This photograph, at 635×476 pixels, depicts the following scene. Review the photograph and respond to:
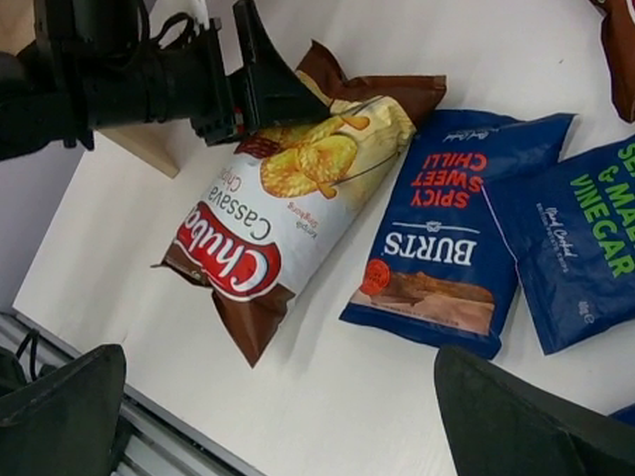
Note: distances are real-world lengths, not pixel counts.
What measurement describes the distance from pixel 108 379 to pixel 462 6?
51.3 centimetres

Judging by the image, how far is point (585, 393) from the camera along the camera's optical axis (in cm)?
35.5

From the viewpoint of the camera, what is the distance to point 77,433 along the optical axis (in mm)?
110

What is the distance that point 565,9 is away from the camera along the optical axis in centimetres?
47.7

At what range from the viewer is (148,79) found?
1.370 ft

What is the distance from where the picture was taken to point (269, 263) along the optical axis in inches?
17.84

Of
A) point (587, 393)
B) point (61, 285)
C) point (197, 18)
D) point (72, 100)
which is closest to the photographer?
point (587, 393)

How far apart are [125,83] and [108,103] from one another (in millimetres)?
19

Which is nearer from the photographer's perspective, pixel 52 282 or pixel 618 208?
pixel 618 208

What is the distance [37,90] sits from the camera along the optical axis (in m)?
0.37

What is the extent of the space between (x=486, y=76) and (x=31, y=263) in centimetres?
72.1

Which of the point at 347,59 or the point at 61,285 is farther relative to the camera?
the point at 61,285

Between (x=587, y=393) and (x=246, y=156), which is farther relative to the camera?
(x=246, y=156)

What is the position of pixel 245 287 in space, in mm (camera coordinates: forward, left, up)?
(452, 60, -41)

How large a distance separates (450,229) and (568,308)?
0.10 meters

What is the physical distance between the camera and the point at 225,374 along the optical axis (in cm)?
52.0

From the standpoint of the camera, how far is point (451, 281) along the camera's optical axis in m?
0.41

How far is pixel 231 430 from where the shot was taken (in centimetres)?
49.2

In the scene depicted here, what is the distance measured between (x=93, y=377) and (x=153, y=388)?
0.48m

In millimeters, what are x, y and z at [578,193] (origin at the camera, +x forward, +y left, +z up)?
(378, -173, 29)

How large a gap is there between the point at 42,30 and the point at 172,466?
392mm

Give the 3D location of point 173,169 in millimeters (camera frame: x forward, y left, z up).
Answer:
(678, 178, 84)

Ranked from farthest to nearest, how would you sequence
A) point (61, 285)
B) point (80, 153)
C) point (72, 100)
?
point (80, 153), point (61, 285), point (72, 100)
